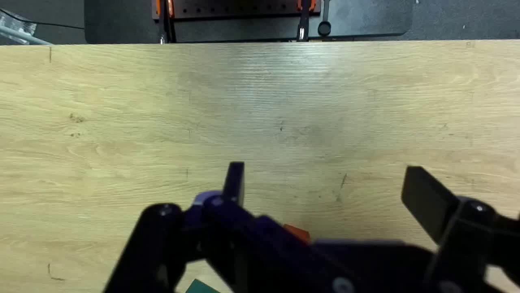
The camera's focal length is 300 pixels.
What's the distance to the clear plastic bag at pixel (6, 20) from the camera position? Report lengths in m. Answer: ~1.44 meters
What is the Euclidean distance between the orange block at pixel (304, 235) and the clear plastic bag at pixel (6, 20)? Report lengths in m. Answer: ~1.79 meters
